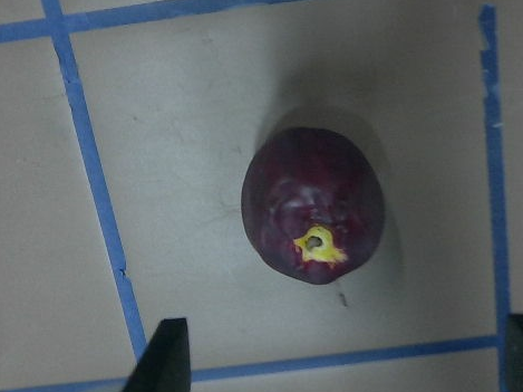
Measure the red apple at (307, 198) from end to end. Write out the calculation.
Real span ≈ 7.9 cm
Opposite edges: (274, 135), (346, 272)
Apparent span = √((346 - 274)² + (272 - 135)²) = 155 px
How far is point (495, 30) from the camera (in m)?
0.29
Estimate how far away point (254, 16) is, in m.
0.29
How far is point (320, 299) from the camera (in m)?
0.34
